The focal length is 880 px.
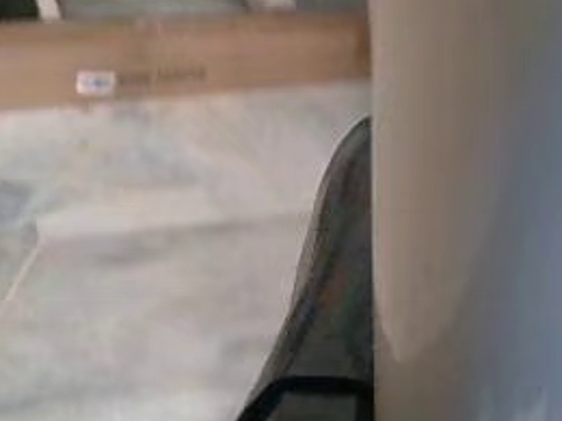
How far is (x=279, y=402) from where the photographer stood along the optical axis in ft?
0.236

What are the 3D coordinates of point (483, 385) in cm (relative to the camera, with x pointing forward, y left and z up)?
(5.9, -1.4, -1.2)

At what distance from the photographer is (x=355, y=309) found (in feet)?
0.262

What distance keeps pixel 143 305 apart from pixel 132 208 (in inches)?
5.75

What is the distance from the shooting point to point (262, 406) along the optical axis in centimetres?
7.4

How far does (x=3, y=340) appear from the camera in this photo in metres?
0.920

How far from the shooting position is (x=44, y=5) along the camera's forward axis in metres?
1.204

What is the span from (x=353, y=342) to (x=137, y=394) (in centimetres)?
85.6

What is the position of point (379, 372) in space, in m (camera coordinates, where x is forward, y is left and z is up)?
(0.068, -0.008, -0.013)

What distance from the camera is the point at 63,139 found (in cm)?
113.8

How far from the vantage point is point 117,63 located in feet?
3.867

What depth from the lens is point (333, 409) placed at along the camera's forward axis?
0.070 m

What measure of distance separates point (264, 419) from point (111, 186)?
1042 mm

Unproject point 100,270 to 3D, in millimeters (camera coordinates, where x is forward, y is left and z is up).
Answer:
(1001, 194, -68)

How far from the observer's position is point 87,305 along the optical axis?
0.965m
